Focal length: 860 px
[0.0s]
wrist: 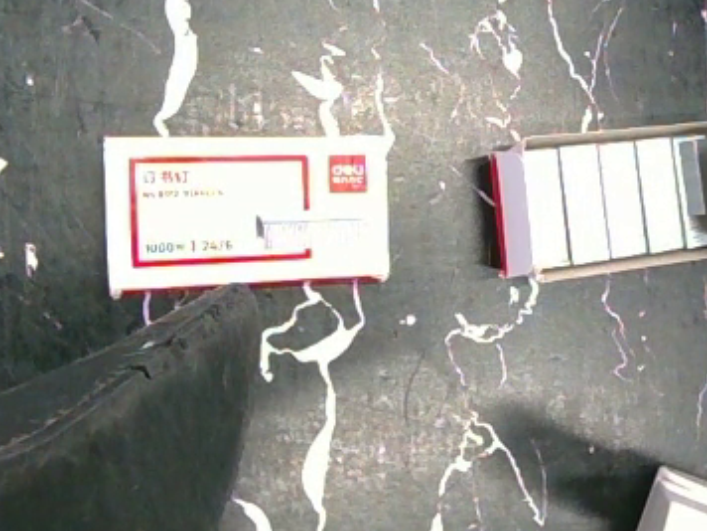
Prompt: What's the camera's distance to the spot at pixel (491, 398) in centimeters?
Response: About 25.3 centimetres from the camera.

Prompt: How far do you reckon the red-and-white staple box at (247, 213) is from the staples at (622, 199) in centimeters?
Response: About 11.0 centimetres, straight-line.

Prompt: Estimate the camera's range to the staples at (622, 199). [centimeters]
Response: It's roughly 24.9 centimetres from the lens.

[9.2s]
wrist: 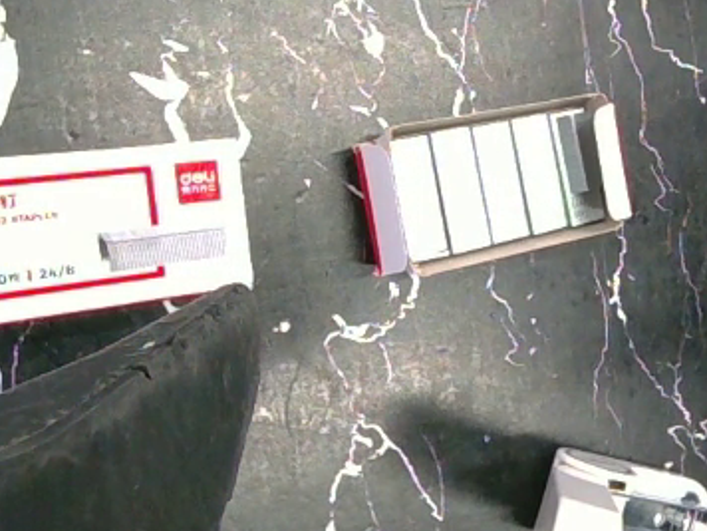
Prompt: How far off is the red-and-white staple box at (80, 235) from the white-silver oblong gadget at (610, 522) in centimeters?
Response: About 13.9 centimetres, straight-line.

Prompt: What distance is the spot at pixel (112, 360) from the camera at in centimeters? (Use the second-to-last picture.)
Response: I'd say 11.5 centimetres.

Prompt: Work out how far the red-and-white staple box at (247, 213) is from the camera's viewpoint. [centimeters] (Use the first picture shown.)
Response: Its depth is about 22.3 centimetres.

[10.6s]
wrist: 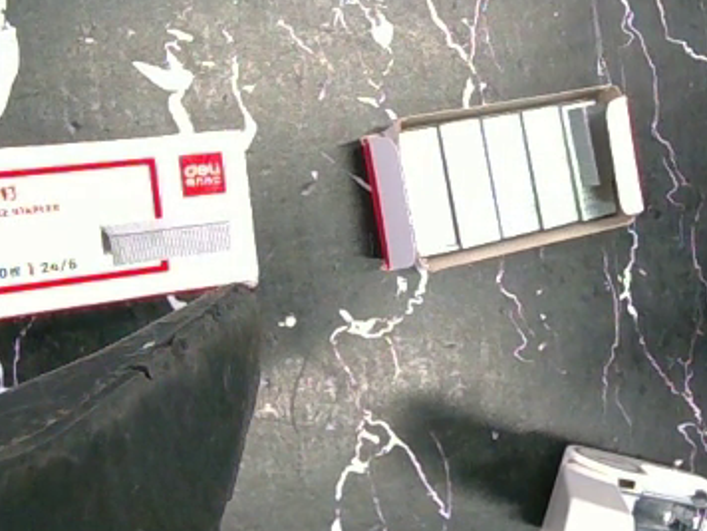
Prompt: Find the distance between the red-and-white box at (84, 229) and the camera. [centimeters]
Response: Approximately 20.7 centimetres.

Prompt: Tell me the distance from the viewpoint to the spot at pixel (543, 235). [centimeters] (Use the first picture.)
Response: It's about 24.6 centimetres away.

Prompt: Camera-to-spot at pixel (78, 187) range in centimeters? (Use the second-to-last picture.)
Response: I'd say 21.1 centimetres.

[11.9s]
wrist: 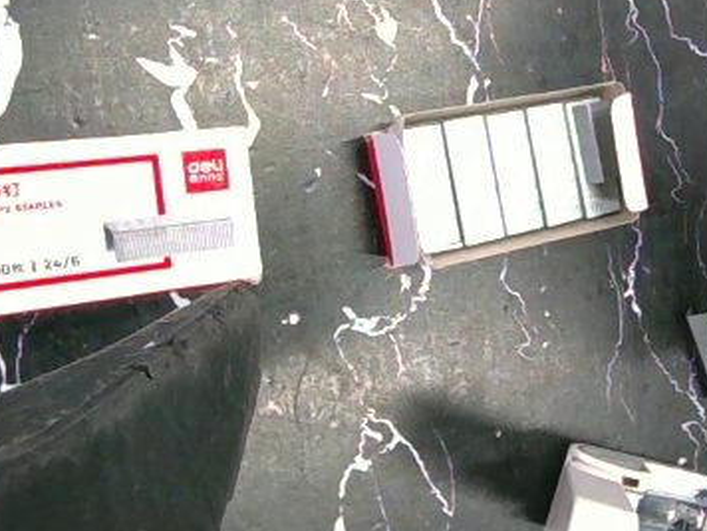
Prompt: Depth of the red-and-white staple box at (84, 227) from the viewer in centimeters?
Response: The camera is 20.6 centimetres from the red-and-white staple box at (84, 227).

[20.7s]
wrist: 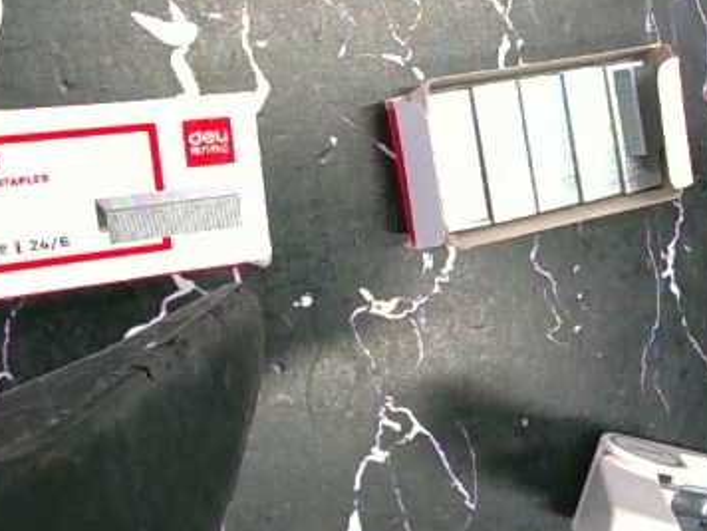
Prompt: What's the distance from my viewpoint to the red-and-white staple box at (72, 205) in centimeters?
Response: 18.5 centimetres from the camera.

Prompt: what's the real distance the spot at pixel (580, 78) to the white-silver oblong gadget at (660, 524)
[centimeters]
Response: My estimate is 11.1 centimetres.

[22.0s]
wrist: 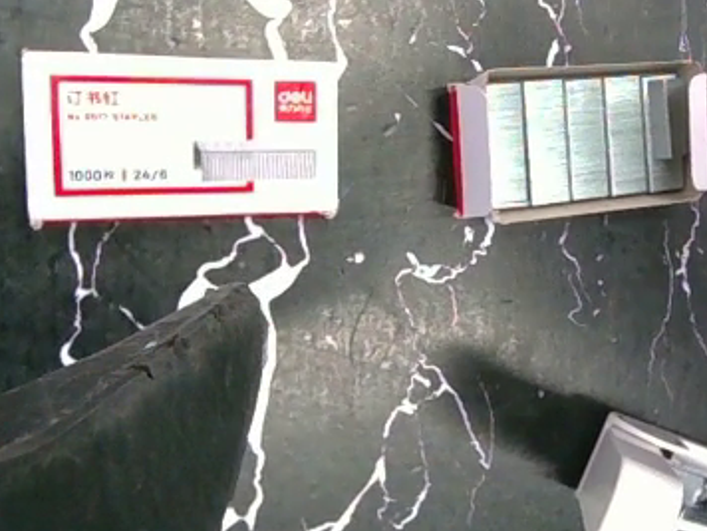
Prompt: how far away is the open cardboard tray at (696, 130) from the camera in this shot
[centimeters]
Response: It's roughly 23.8 centimetres from the lens.

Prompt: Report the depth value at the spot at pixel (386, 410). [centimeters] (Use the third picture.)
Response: About 24.6 centimetres.

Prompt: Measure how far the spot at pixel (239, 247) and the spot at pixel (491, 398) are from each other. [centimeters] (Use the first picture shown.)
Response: Around 8.6 centimetres, point to point.

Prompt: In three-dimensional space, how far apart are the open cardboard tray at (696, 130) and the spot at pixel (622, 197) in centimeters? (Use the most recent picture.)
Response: They're about 3.0 centimetres apart.

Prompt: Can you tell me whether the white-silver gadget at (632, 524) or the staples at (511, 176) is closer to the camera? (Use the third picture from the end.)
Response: Looks like the white-silver gadget.

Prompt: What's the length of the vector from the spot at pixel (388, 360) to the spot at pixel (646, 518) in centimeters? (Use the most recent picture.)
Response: Just about 8.3 centimetres.

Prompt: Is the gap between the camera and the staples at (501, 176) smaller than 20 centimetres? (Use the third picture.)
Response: No

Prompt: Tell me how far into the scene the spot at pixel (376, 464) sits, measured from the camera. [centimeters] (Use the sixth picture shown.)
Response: It's roughly 24.7 centimetres from the lens.

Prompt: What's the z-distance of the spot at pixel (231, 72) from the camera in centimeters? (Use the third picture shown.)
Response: Looks like 22.6 centimetres.

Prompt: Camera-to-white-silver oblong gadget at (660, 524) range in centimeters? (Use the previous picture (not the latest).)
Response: Looks like 17.3 centimetres.

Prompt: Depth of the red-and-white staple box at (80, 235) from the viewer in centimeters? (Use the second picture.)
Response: The camera is 21.1 centimetres from the red-and-white staple box at (80, 235).

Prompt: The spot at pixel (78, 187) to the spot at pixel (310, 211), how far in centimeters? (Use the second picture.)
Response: 5.9 centimetres

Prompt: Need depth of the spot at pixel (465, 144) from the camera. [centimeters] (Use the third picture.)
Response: Roughly 23.7 centimetres.

